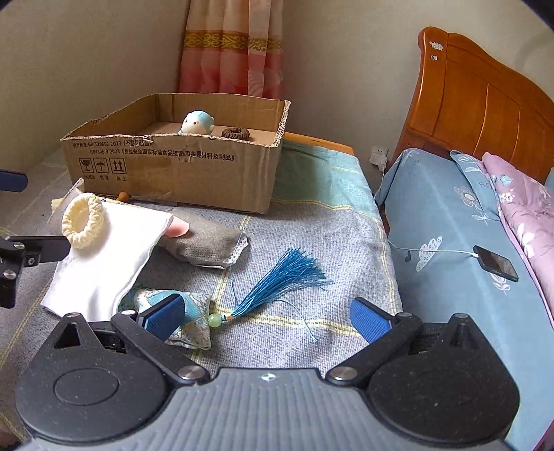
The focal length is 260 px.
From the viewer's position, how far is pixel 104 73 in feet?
1.34

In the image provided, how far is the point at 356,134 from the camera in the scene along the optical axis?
1148 mm

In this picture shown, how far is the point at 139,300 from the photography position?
149 mm

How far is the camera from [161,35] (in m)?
0.54

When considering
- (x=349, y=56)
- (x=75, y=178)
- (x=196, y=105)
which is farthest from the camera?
(x=349, y=56)

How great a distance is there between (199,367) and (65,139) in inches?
11.45

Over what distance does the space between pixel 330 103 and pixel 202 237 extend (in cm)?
112.4

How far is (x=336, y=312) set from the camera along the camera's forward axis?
0.18 metres

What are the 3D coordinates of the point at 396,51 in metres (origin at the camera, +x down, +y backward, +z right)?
(-0.843, -0.835, 0.579)

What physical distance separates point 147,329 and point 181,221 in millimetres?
118

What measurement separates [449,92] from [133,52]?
1157mm

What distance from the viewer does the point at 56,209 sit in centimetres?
20.1

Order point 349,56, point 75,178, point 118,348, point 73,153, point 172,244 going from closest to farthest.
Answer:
1. point 118,348
2. point 172,244
3. point 73,153
4. point 75,178
5. point 349,56

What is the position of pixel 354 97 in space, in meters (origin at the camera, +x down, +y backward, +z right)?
(-0.653, -1.032, 0.398)

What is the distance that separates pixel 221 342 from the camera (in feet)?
0.53

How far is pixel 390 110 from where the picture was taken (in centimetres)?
102.8

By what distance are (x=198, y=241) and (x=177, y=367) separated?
0.14 metres

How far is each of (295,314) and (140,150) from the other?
202 mm

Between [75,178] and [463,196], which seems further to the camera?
[463,196]

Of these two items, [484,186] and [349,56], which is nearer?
[484,186]

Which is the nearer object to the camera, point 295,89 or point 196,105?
point 196,105

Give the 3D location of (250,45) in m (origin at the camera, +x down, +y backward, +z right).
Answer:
(-0.615, -0.661, -0.061)

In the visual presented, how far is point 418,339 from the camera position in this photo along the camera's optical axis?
84 millimetres
